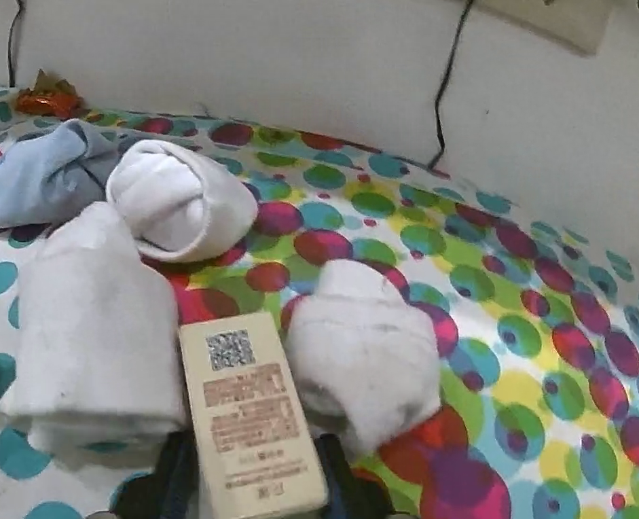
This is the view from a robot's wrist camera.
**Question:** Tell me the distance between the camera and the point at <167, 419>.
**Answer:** 3.9 inches

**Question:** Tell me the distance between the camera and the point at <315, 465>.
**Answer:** 3.6 inches

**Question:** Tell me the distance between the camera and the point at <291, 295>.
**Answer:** 6.7 inches

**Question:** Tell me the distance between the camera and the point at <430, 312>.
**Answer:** 6.9 inches

